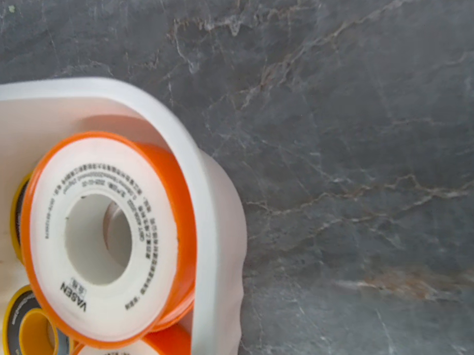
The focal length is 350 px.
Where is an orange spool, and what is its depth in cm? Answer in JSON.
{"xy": [67, 297], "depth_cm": 13.2}
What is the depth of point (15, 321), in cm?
19.1
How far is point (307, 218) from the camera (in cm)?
14.3
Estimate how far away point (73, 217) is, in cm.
13.3
